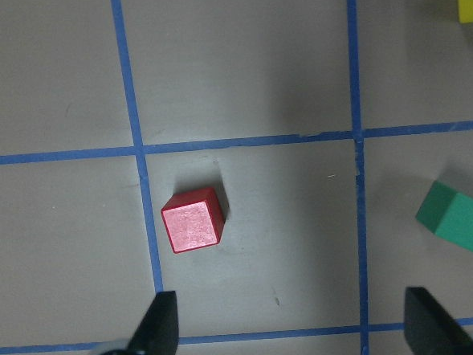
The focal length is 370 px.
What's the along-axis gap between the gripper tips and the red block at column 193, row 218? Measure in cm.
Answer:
20.3
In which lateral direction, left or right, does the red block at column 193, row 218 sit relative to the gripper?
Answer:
left
